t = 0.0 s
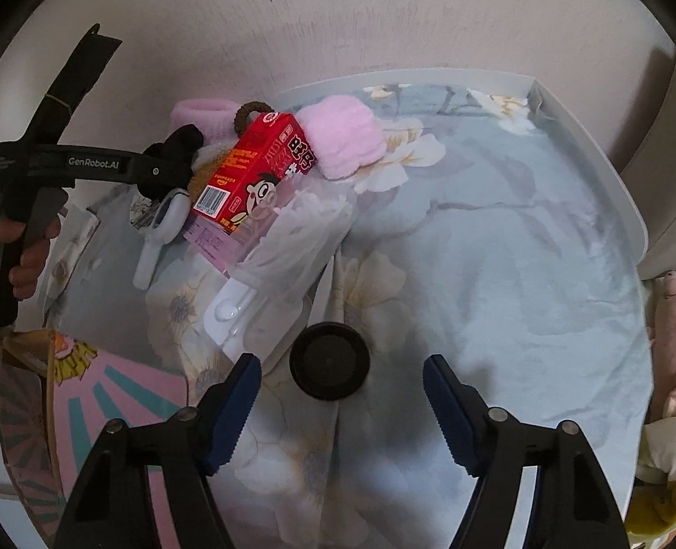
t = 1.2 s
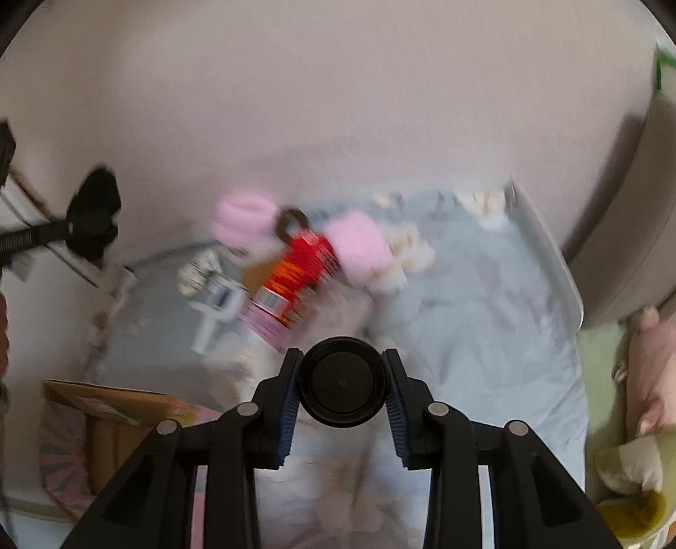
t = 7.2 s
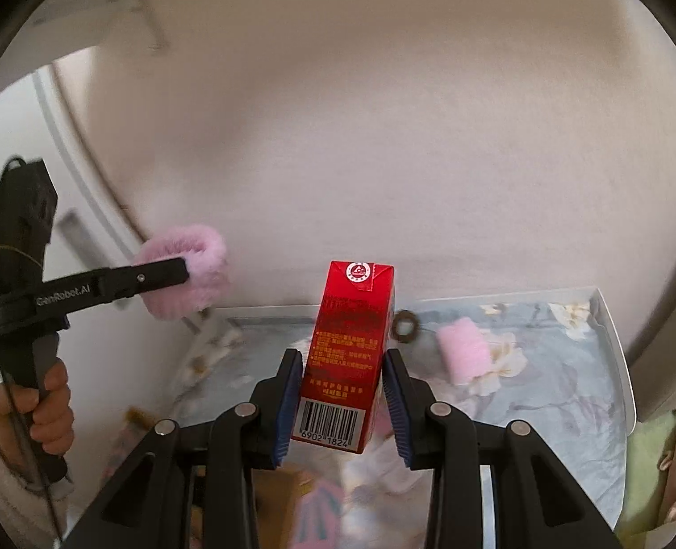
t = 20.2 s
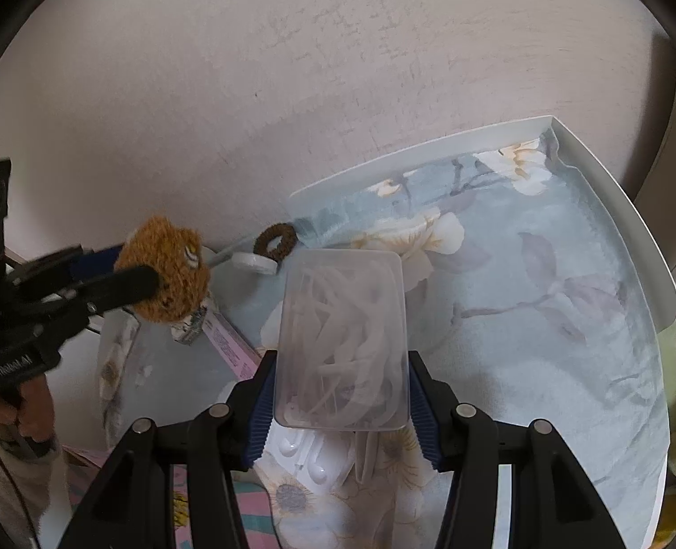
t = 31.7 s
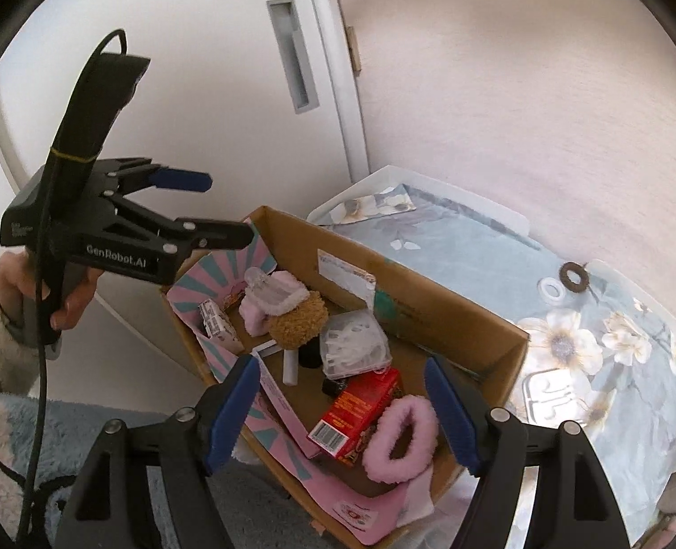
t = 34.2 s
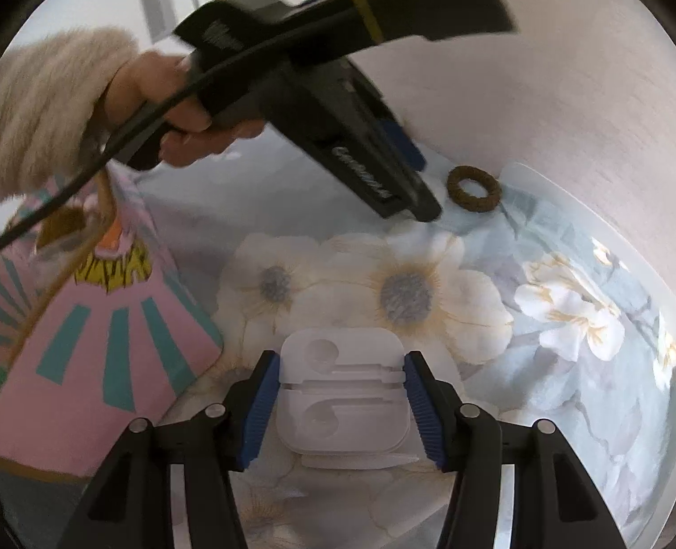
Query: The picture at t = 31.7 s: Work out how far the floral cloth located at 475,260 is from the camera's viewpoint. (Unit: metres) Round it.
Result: Roughly 0.31m from the viewpoint.
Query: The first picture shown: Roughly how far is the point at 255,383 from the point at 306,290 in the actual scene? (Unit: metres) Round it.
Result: approx 0.07m
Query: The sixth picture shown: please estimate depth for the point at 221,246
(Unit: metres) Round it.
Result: The point at 221,246 sits about 0.18m away.
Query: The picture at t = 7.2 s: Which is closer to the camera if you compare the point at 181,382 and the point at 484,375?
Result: The point at 484,375 is in front.
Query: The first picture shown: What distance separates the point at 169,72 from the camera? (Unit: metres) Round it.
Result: Looks like 0.17m.
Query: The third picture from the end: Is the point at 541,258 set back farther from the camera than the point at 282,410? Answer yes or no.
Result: yes
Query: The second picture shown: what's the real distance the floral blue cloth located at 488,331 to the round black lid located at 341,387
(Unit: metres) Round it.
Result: Roughly 0.20m.
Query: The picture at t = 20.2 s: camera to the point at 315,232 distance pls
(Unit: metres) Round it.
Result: Roughly 0.25m from the viewpoint.
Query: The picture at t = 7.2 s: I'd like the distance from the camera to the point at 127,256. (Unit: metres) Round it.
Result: The point at 127,256 sits about 0.39m away.
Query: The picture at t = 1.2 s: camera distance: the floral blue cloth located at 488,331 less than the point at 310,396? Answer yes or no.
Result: no
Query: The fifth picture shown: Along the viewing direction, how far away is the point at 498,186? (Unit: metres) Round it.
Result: It's 0.31m away.
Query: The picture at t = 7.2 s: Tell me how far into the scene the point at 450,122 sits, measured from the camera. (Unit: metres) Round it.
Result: That's 0.19m.
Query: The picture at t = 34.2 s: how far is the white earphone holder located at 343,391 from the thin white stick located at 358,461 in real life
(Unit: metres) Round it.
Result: About 0.04m apart.
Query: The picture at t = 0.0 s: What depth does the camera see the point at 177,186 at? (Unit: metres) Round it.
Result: Roughly 0.19m from the viewpoint.
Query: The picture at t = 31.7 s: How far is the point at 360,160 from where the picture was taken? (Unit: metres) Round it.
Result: The point at 360,160 sits about 0.46m away.
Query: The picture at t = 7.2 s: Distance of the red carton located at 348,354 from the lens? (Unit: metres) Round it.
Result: I'd estimate 0.11m.
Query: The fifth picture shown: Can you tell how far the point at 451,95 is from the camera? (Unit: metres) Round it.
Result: About 0.29m.
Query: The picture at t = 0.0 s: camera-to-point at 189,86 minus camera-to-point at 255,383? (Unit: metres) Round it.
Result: The gap is 0.08m.
